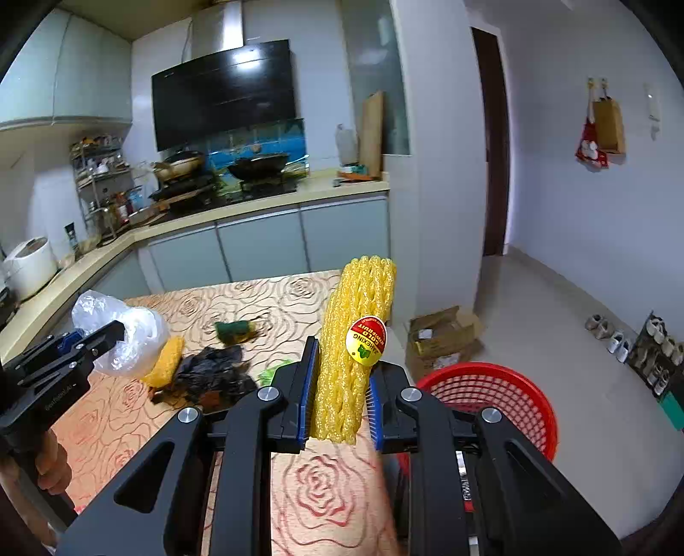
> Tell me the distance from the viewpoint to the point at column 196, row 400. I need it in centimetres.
Close to 26.6 cm.
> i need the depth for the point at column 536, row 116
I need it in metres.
The point at column 536, row 116 sits about 1.267 m away.
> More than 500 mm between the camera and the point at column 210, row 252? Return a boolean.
True
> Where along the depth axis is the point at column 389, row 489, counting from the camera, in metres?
Close to 0.201 m.
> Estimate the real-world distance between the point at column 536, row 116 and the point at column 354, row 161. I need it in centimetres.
151.6 cm
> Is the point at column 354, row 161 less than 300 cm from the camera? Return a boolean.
True
